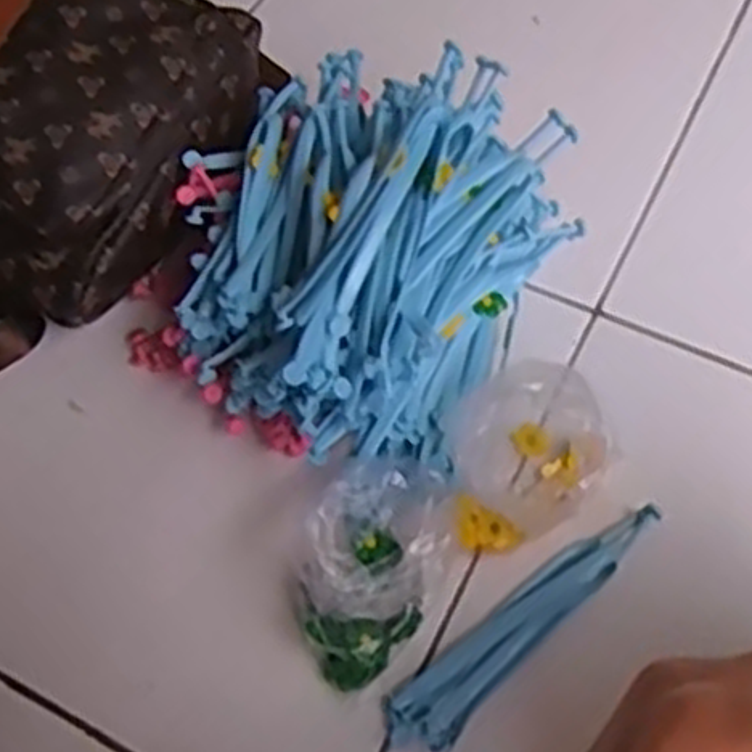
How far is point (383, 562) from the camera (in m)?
0.627
